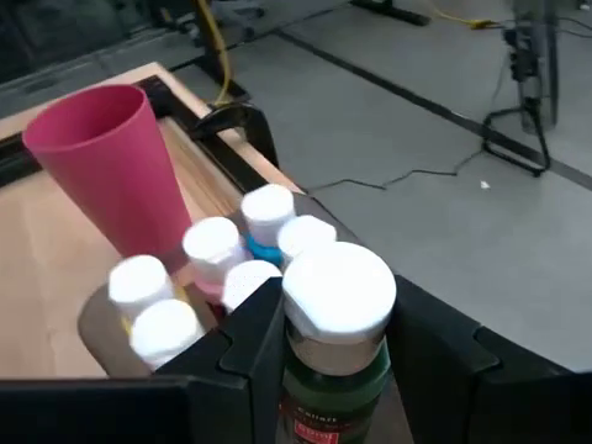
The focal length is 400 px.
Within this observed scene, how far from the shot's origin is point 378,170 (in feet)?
5.63

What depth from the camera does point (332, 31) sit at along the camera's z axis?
2.89 meters

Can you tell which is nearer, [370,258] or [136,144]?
[370,258]

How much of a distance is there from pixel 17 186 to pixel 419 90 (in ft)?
6.72

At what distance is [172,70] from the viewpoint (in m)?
2.66

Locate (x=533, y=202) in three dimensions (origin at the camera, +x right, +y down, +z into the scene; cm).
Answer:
(87.7, -7.1, 145.4)

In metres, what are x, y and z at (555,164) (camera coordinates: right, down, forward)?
(1.043, -0.231, 1.578)

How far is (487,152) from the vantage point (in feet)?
5.55

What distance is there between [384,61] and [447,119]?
741 millimetres

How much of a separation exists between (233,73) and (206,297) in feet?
8.67

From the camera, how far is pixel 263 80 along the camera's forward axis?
247.7cm

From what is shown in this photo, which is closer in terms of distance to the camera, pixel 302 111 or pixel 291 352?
pixel 291 352

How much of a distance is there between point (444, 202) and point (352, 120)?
0.72 metres

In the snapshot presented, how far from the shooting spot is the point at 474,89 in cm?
206.2

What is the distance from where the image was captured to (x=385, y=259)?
137.7cm

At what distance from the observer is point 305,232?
0.19 metres

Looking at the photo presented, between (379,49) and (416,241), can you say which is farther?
(379,49)

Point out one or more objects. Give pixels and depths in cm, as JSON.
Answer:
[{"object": "green paint bottle", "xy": [333, 336], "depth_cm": 8.8}]
